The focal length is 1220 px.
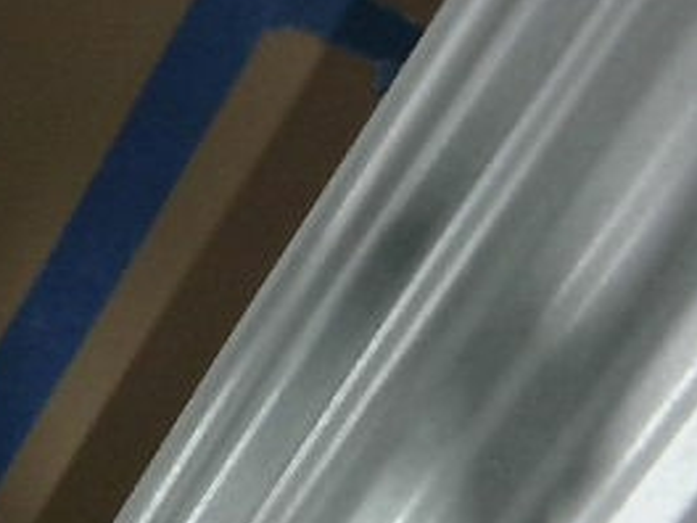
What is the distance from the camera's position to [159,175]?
0.158m

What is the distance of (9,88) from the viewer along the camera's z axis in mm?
157

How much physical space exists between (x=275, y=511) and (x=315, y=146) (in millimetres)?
49

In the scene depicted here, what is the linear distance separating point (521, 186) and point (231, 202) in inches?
1.46

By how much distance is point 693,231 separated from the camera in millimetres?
158

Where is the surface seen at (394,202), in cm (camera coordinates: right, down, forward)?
(0.6, -0.7, 15.7)

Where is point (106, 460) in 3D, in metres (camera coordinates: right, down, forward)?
(-0.033, 0.027, 0.165)

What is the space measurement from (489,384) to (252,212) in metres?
0.038

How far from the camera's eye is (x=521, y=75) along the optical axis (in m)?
0.155

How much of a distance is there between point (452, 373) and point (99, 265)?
49mm

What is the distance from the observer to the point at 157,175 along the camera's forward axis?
159 millimetres

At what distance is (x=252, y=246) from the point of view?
16.0 centimetres

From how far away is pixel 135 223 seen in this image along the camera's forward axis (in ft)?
0.523

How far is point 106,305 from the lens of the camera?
0.161 metres

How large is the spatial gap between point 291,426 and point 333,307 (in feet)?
0.056

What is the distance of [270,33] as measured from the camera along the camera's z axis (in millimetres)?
156

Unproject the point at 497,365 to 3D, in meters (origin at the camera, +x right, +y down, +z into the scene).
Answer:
(0.019, 0.014, 0.161)

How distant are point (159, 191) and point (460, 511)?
58 millimetres
